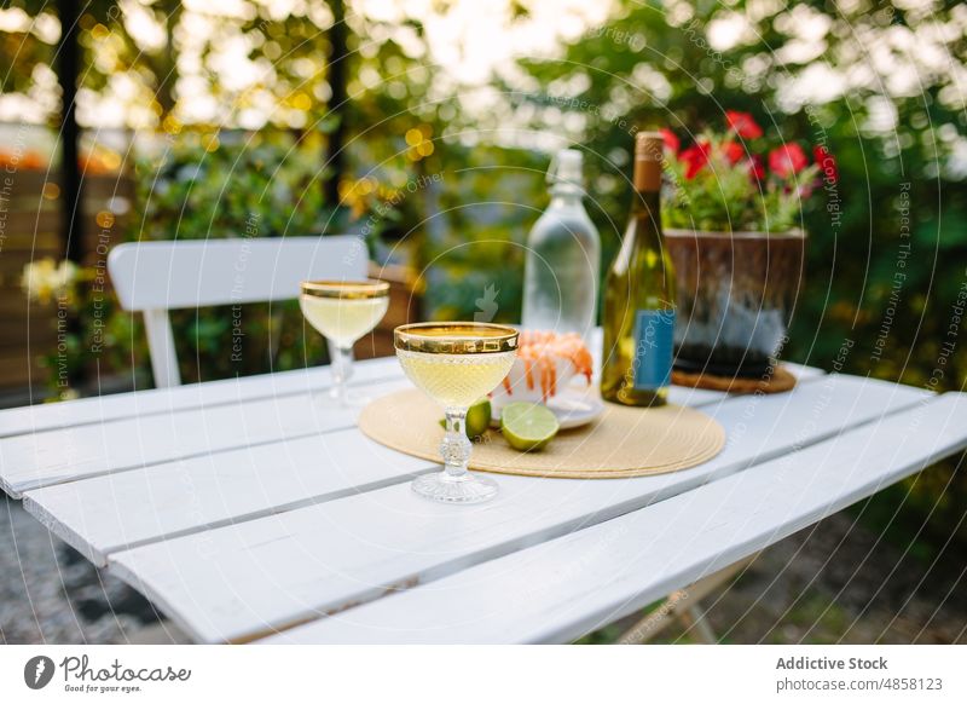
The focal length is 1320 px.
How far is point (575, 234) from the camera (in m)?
1.58
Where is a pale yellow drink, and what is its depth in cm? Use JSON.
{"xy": [343, 322], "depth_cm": 142.6}
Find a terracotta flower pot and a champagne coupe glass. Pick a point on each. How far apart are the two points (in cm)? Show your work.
Terracotta flower pot: pixel (734, 298), depth ≈ 155.5 cm
Champagne coupe glass: pixel (456, 390), depth ≈ 115.3 cm
Offset across the image ≈ 33.5 cm
Depth offset = 155.5 - 115.3 = 40.2 cm
Distance = √(offset across the image² + depth offset²) = √(33.5² + 40.2²) = 52.3 cm
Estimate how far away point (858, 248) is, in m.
2.16
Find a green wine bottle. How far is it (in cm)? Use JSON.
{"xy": [640, 294], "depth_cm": 149.2}
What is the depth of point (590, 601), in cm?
101.4
